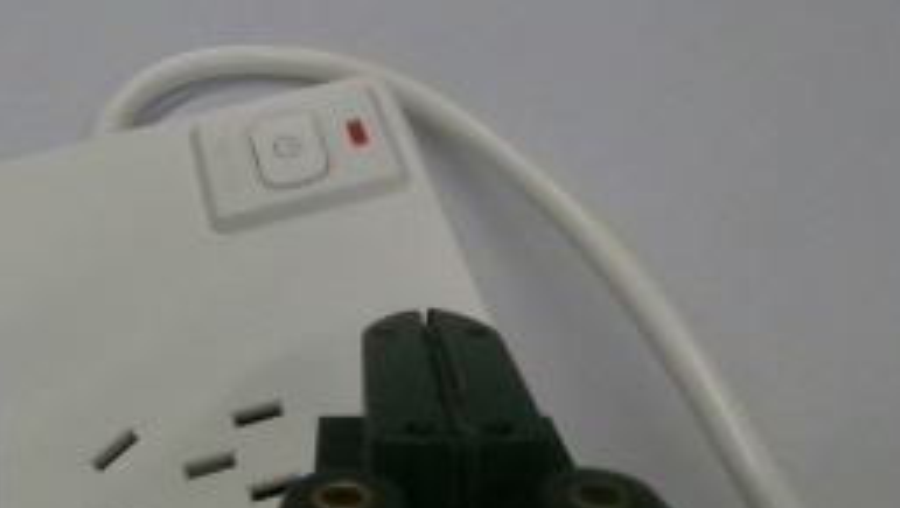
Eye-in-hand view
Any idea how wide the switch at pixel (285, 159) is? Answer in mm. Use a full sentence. The breadth of the switch at pixel (285, 159) is about 12 mm.
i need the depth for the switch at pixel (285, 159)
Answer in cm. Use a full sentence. The distance between the lens and the switch at pixel (285, 159) is 14.7 cm.
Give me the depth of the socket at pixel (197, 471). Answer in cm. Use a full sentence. From where the picture was taken, the socket at pixel (197, 471) is about 11.9 cm away.
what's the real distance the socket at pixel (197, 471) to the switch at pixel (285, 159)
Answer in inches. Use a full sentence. The straight-line distance between the socket at pixel (197, 471) and the switch at pixel (285, 159) is 2.5 in.
